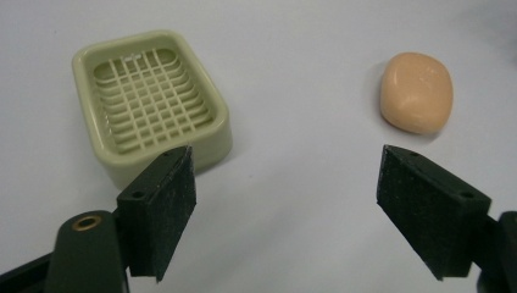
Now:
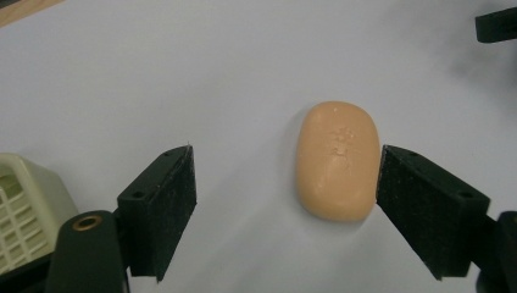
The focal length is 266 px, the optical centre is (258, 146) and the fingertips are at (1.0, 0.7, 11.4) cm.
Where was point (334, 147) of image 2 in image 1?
[417, 76]
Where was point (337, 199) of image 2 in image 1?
[417, 112]
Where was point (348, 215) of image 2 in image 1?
[424, 125]
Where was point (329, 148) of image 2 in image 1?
[413, 76]
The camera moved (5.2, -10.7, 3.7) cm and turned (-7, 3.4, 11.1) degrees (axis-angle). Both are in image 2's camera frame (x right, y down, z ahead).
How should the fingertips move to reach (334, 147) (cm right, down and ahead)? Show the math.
In image 1: (417, 76)
Lens distortion: small
Corrected for the turn = (417, 76) rotated by (7, -3.4, -11.1) degrees = (384, 14)
Disparity in y = 14 − 147 = -133 px
Pixels from centre = 14 − 146 = -132 px
Depth = (focal length × move down − pixels from centre × move ahead) / disparity = (266 × (-10.7) − (-132) × 3.7) / (-133) = (-2846.2 − (-488.4)) / (-133) = -2357.8 / (-133) = 17.7 cm
Right of the camera = (x − centre x) × depth / focal length = (334 − 258) × 17.7 / 266 = 5.1 cm
Down from the camera = (y − centre y) × depth / focal length = (147 − 146) × 17.7 / 266 = 0.1 cm
From the fingertips = (right, down, depth) − fingertips = (5.1, 0.1, 17.7) − (1.0, 0.7, 11.4) = (4.1, -0.6, 6.3) cm
Between the fingers? no
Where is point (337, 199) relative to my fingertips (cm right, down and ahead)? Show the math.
In image 1: (417, 112)
Lens distortion: small
Corrected for the turn = (417, 112) rotated by (7, -3.4, -11.1) degrees = (388, 51)
Disparity in y = 51 − 199 = -148 px
Pixels from centre = 51 − 146 = -95 px
Depth = (focal length × move down − pixels from centre × move ahead) / disparity = (266 × (-10.7) − (-95) × 3.7) / (-148) = (-2846.2 − (-351.5)) / (-148) = -2494.7 / (-148) = 16.9 cm
Right of the camera = (x − centre x) × depth / focal length = (337 − 258) × 16.9 / 266 = 5.0 cm
Down from the camera = (y − centre y) × depth / focal length = (199 − 146) × 16.9 / 266 = 3.4 cm
From the fingertips = (right, down, depth) − fingertips = (5.0, 3.4, 16.9) − (1.0, 0.7, 11.4) = (4.0, 2.7, 5.5) cm
Between the fingers? no
